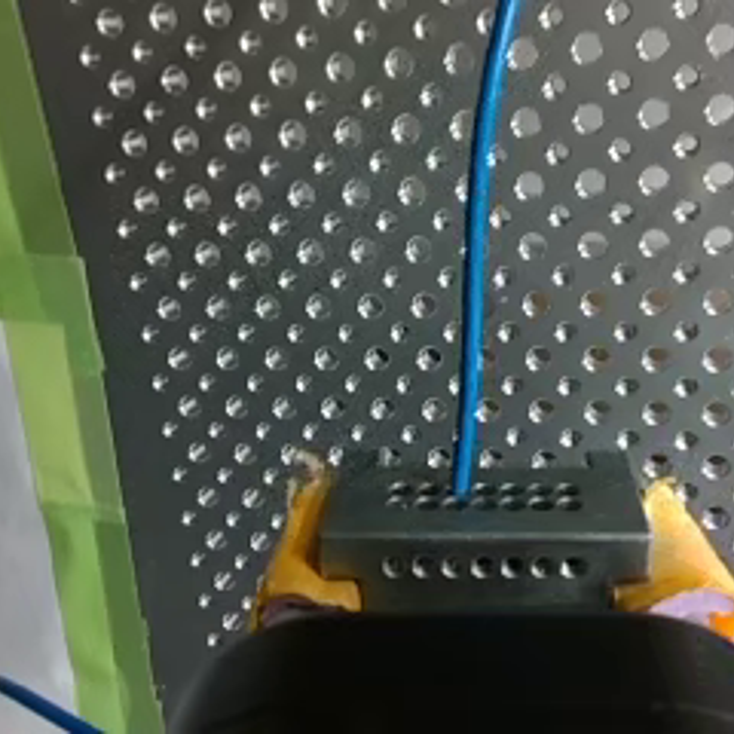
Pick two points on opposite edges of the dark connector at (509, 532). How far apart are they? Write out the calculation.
Physical span ≈ 4.4 cm
Endpoints: (322, 532), (646, 532)
Apparent span = 646 − 322 = 324 px
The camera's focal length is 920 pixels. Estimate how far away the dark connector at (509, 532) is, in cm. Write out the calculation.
Depth = focal length × physical span ÷ apparent span = 920 × 4.4 ÷ 324 = 12.5 cm
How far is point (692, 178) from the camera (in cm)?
28.9
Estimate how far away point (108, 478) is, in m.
0.383
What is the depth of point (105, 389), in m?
0.368
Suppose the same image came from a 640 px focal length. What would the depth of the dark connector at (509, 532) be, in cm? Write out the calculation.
Depth = focal length × physical span ÷ apparent span = 640 × 4.4 ÷ 324 = 8.7 cm
